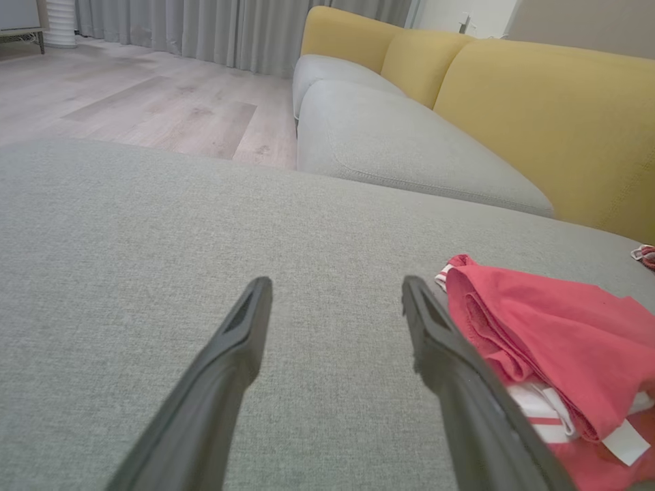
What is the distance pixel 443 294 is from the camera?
27.0 centimetres

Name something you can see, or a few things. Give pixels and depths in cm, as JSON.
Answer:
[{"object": "garment", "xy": [580, 341], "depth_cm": 20.0}]

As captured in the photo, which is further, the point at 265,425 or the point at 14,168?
the point at 14,168

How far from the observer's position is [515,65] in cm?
105.3

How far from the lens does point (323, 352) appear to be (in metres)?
0.208

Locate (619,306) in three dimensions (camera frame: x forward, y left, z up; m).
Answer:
(0.241, -0.223, -0.047)

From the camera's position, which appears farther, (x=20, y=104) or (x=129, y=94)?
(x=129, y=94)

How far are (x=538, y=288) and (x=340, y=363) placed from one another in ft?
0.523

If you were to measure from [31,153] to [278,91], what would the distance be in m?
2.740

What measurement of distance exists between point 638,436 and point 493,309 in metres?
0.110

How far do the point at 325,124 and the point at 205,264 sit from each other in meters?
0.725

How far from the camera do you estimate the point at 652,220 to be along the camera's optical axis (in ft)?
2.214

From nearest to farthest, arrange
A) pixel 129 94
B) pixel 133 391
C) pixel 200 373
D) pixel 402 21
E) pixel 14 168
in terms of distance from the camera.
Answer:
pixel 200 373 < pixel 133 391 < pixel 14 168 < pixel 129 94 < pixel 402 21

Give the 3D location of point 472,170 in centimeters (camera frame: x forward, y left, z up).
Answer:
(73.1, -32.0, 16.5)

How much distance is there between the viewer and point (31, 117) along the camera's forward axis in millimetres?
1336

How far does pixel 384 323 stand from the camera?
9.31 inches

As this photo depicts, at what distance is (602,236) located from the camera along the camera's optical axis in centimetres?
51.6

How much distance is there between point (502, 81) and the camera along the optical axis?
110.3 centimetres
